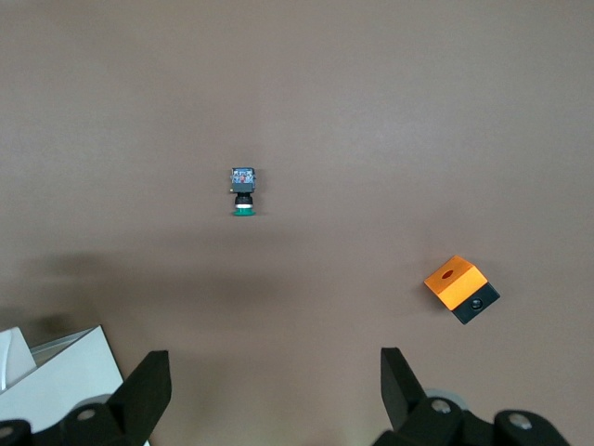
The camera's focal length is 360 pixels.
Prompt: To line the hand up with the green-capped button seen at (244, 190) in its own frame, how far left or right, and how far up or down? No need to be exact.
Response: To center the green-capped button seen at (244, 190) on the tool axis, the gripper moves 7 cm left and 7 cm up.

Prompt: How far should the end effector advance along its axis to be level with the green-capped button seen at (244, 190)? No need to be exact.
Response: Projected onto the approach axis, the distance from the fingertips to the green-capped button seen at (244, 190) comes to 44 cm.

